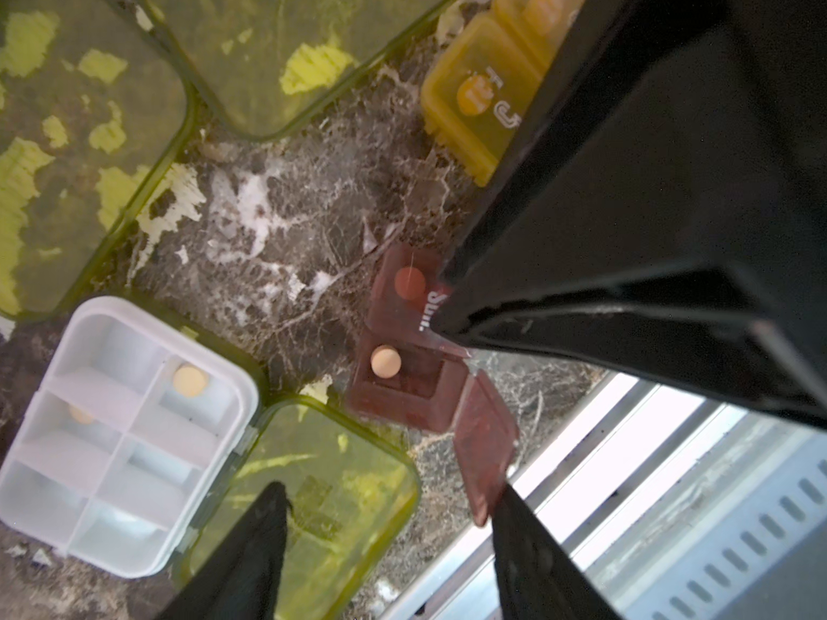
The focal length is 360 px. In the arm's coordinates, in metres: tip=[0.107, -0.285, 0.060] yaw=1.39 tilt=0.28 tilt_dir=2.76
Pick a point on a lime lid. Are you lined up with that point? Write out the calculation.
Lime lid: pixel (37, 104)
Where the gripper would land: (380, 404)
Gap right in the image ~ -0.111 m
Gap up in the image ~ 0.103 m
Image right, in the arm's axes = (cos(yaw), sin(yaw)) = (cos(1.39), sin(1.39)) = (0.180, 0.984)
Image up, in the arm's axes = (-sin(yaw), cos(yaw)) = (-0.984, 0.180)
Move = gap right * image right + gap up * image up = -0.111 * (0.180, 0.984) + 0.103 * (-0.984, 0.180) = (-0.121, -0.091) m
New position = tip + move = (0.107, -0.285) + (-0.121, -0.091) = (-0.014, -0.376) m
Length of the move = sqrt((-0.121)**2 + (-0.091)**2) = 0.151 m
Lined up (within 0.02 m)? 0.151 >= 0.02, so no
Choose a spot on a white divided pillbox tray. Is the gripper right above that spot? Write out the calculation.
White divided pillbox tray: pixel (101, 487)
Where the gripper would land: (380, 404)
Gap right in the image ~ -0.098 m
Gap up in the image ~ -0.017 m
Image right, in the arm's axes = (cos(yaw), sin(yaw)) = (cos(1.39), sin(1.39)) = (0.180, 0.984)
Image up, in the arm's axes = (-sin(yaw), cos(yaw)) = (-0.984, 0.180)
Move = gap right * image right + gap up * image up = -0.098 * (0.180, 0.984) + (-0.017) * (-0.984, 0.180) = (-0.001, -0.099) m
New position = tip + move = (0.107, -0.285) + (-0.001, -0.099) = (0.106, -0.384) m
Length of the move = sqrt((-0.001)**2 + (-0.099)**2) = 0.099 m
Lined up (within 0.02 m)? 0.099 >= 0.02, so no
